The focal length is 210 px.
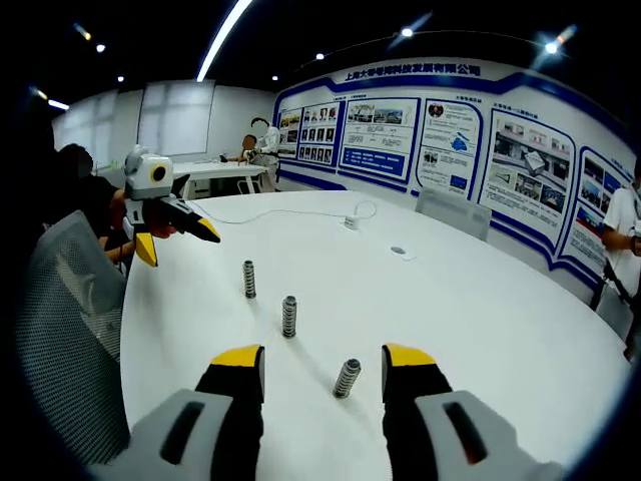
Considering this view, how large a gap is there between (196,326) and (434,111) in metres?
2.548

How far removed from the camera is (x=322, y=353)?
0.223 meters

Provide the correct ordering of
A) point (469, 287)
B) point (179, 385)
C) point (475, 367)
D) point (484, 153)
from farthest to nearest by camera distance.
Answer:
point (484, 153) > point (469, 287) > point (475, 367) > point (179, 385)

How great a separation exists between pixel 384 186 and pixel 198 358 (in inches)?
103.91

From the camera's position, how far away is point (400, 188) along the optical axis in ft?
7.654

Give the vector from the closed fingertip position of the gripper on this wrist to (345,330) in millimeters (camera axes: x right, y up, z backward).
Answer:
(23, -46, -137)

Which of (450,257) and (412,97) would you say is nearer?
(450,257)

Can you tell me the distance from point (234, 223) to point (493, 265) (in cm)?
82.6

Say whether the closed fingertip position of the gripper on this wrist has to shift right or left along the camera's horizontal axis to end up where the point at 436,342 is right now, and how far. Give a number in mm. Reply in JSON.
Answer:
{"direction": "right", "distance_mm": 154}

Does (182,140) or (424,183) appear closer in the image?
(424,183)

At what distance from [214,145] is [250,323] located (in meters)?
4.802

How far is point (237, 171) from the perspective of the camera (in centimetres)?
203.1

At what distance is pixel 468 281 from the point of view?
0.423 metres

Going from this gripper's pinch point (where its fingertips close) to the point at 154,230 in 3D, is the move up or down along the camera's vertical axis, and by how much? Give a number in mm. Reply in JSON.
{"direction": "up", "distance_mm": 90}

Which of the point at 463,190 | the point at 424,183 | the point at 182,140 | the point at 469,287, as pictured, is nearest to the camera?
the point at 469,287

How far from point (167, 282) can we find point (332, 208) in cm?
64.2

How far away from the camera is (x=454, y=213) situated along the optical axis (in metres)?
0.946

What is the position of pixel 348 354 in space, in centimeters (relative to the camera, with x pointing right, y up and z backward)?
(2.8, -12.4, -22.5)

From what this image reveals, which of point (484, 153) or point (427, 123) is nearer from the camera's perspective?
point (484, 153)

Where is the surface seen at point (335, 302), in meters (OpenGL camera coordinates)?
(0.016, -0.082, -0.314)

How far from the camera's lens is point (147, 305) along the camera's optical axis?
8.72 inches

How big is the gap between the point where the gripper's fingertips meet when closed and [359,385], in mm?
107

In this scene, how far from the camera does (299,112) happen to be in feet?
11.461

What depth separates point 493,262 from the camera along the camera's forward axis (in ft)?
1.859

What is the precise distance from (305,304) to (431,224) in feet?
2.542

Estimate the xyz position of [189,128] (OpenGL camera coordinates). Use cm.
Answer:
(-281.5, 249.6, -323.4)

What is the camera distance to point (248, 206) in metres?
0.713
